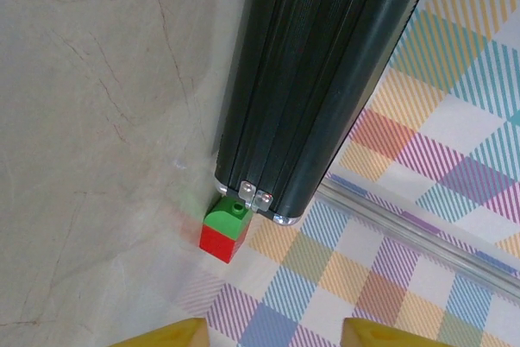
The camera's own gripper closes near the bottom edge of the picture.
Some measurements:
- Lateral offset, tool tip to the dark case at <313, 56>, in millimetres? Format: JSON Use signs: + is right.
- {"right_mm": 18}
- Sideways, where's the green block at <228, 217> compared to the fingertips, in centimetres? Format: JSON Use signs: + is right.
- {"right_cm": -3.3}
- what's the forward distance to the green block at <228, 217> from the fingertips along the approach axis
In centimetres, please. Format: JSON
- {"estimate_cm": 16.9}
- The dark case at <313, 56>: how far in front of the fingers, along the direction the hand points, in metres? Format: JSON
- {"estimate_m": 0.097}
